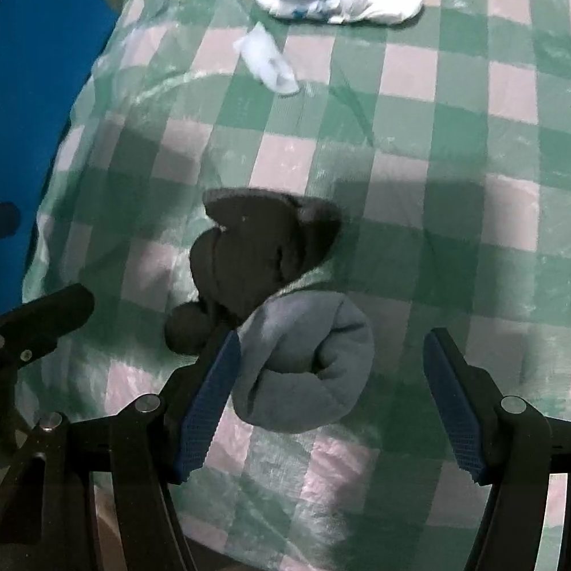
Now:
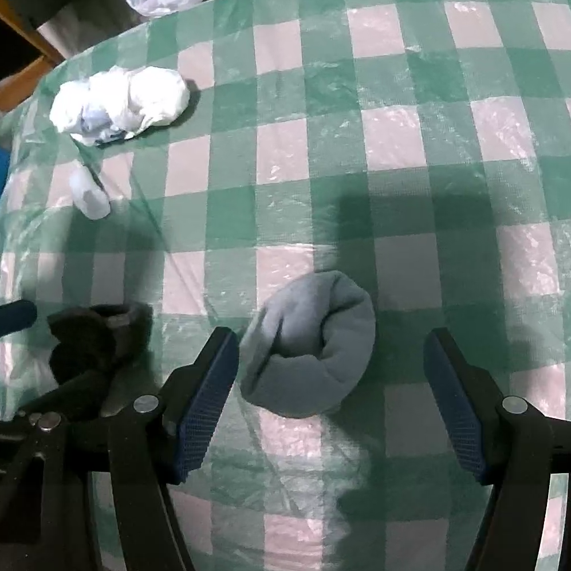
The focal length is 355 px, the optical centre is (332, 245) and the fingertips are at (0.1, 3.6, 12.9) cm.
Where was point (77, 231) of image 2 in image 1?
[238, 104]
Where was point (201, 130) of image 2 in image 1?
[427, 43]
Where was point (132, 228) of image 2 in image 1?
[328, 116]
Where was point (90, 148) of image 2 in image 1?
[272, 19]
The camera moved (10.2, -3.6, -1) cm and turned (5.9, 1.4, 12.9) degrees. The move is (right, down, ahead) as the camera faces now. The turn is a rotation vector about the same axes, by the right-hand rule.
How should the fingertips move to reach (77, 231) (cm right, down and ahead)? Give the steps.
In image 1: (238, 104)
Lens distortion: too large to triangulate
Depth by eye ~ 19.3 cm
Right of the camera ~ -17.2 cm
Down from the camera ~ -0.9 cm
Offset = (right, down, depth) - fingertips = (-17.2, -0.9, 19.3) - (0.1, 3.6, 12.9) = (-17.3, -4.5, 6.4) cm
Between the fingers? no
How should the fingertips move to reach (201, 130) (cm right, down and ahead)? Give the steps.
In image 1: (427, 43)
Lens distortion: too large to triangulate
Depth by eye ~ 19.3 cm
Right of the camera ~ -7.8 cm
Down from the camera ~ -6.8 cm
Offset = (right, down, depth) - fingertips = (-7.8, -6.8, 19.3) - (0.1, 3.6, 12.9) = (-7.9, -10.4, 6.4) cm
Between the fingers? no
